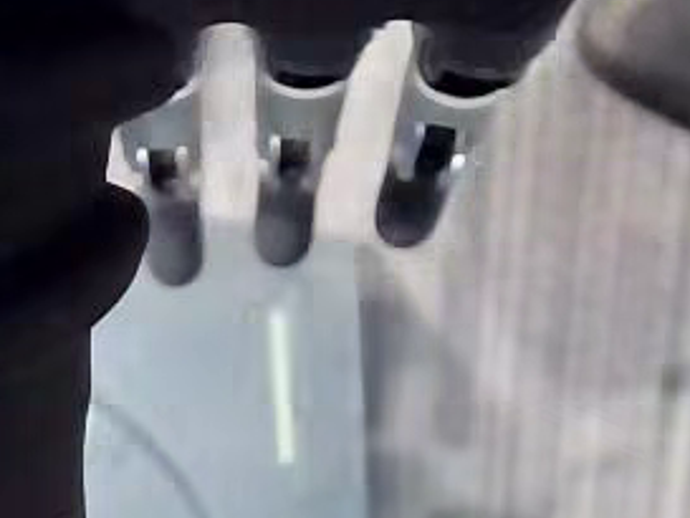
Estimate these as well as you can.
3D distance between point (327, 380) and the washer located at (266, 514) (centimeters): 12
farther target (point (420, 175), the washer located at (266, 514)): washer located at (266, 514)
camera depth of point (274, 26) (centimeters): 8
